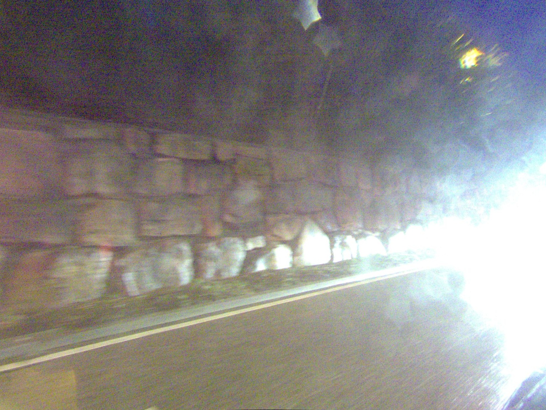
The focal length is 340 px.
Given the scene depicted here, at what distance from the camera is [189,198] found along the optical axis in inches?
230

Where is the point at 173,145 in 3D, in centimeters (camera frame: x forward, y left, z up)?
(570, 168, 98)

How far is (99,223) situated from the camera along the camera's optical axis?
190 inches

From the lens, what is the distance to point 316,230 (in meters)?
7.69

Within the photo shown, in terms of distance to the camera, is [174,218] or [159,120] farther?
[159,120]

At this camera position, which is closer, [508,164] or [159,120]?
[159,120]

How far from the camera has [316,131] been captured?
1395 cm

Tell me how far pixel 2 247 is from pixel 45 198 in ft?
2.42

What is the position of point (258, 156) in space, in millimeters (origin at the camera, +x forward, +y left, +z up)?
(6957, 298, 958)

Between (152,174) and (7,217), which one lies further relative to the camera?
(152,174)

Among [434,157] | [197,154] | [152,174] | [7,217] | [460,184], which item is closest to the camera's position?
[7,217]

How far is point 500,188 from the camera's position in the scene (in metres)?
15.4

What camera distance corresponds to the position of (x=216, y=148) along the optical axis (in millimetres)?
6308

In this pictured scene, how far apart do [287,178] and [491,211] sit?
38.0ft

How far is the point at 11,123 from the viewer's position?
14.2 ft

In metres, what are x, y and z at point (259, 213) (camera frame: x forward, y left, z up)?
(6.70, 0.26, -0.17)

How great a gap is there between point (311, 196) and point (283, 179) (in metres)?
0.79

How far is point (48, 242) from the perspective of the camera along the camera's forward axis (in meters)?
4.45

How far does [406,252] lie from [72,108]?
9210 mm

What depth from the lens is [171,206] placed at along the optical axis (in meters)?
5.56

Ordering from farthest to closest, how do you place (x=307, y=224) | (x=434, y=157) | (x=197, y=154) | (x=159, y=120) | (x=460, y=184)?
(x=434, y=157) > (x=460, y=184) > (x=159, y=120) > (x=307, y=224) > (x=197, y=154)

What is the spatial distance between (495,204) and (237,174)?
1338 cm

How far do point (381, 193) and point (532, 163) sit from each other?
31.0 m
